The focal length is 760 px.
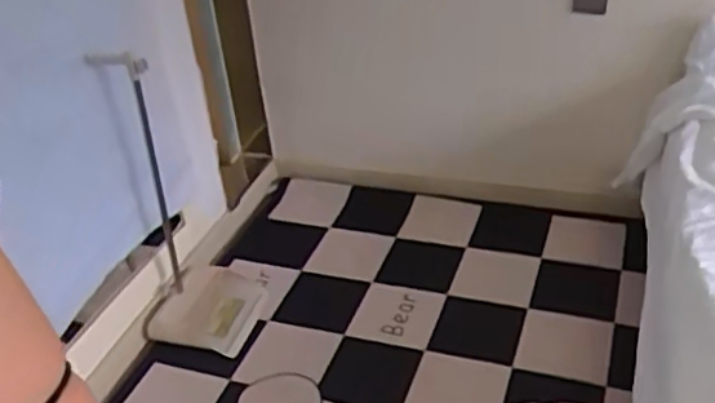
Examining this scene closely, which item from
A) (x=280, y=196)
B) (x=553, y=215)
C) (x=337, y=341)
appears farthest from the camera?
(x=280, y=196)

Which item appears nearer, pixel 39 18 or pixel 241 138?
pixel 39 18

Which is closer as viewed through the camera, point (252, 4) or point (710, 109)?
point (710, 109)

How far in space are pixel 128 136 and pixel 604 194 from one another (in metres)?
1.252

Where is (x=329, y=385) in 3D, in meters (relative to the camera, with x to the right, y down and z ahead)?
(-0.067, 0.445, 1.848)

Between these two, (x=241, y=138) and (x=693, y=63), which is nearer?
(x=693, y=63)

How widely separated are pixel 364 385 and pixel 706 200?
87.2 cm

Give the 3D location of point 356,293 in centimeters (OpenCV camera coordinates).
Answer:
(-0.2, 25.5, 210.7)

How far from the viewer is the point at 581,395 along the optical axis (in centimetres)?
170.3

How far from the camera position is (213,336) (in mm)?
2014

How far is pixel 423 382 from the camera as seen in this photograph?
182.2 centimetres

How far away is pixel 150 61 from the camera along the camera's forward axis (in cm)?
170.4

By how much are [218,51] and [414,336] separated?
1049 mm

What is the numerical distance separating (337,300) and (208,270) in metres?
0.376

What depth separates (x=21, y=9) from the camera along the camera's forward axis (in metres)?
1.721

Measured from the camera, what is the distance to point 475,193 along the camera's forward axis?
7.658 ft

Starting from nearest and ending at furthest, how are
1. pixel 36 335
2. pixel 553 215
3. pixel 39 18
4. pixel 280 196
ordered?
pixel 36 335 < pixel 39 18 < pixel 553 215 < pixel 280 196

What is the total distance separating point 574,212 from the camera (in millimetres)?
2155

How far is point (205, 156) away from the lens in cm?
223.0

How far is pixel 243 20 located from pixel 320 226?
0.684 metres

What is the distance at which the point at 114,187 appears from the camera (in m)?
1.943

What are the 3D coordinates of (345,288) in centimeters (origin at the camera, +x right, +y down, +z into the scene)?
(-3.4, 24.2, 211.8)

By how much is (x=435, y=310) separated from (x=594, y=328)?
399 mm
